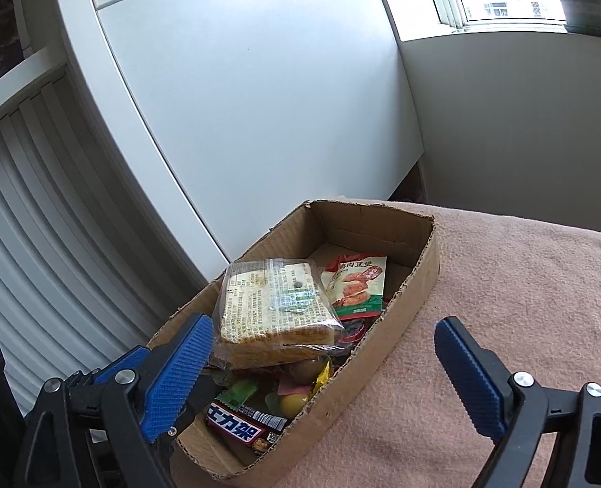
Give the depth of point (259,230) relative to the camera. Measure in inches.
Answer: 15
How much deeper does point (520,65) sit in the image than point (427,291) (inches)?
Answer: 6
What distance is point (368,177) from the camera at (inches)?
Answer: 22
